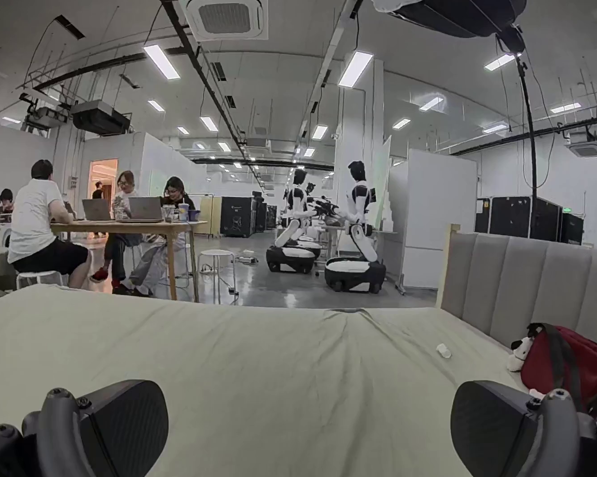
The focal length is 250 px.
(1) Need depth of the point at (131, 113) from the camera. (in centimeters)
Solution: 606.2cm, roughly.
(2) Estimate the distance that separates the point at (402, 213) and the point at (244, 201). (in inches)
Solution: Somewhere around 227.4in.
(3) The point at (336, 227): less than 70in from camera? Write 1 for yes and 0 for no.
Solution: 0
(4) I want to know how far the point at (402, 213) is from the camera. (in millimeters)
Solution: It's about 3052mm away.
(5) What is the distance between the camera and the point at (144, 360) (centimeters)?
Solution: It's about 48.8cm away.
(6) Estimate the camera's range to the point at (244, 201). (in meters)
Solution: Close to 7.903m.
